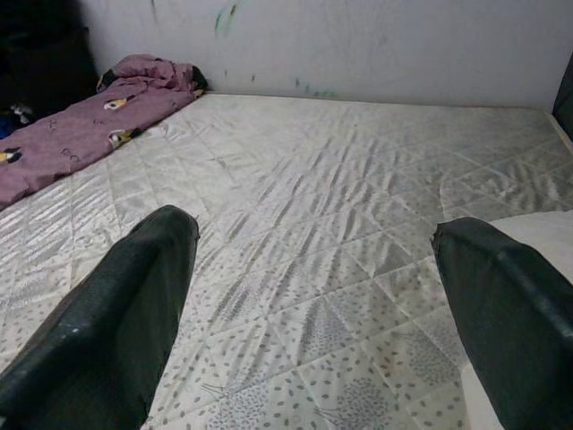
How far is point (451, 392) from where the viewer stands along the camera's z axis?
1.508 feet

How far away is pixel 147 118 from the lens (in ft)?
4.173

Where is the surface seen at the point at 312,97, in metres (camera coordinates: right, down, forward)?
(0.091, -0.442, 1.419)

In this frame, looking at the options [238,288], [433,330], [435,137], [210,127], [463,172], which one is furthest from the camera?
[210,127]

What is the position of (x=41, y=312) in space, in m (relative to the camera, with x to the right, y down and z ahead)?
(-0.414, 0.170, 0.606)

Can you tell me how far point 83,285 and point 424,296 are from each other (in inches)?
23.53

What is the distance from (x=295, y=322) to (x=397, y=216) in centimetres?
34.0

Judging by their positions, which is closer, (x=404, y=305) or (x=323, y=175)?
(x=404, y=305)

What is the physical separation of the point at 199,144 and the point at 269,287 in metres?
0.650

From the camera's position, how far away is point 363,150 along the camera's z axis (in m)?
1.017

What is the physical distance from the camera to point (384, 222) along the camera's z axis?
2.454ft

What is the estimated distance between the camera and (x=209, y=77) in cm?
152.5

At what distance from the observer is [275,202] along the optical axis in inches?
32.68

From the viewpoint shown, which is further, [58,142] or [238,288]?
[58,142]

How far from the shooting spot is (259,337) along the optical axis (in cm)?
53.8

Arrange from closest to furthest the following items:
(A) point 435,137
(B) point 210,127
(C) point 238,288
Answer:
(C) point 238,288 < (A) point 435,137 < (B) point 210,127

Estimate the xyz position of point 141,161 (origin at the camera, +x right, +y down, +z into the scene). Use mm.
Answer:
(-428, -141, 1050)

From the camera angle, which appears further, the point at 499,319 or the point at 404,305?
the point at 404,305

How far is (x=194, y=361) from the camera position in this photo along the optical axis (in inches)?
20.11

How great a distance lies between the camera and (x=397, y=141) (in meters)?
1.053

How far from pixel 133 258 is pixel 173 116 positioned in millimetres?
1379

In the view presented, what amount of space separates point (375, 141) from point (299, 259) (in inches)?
21.30

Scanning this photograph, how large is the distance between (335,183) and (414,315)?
0.404 metres
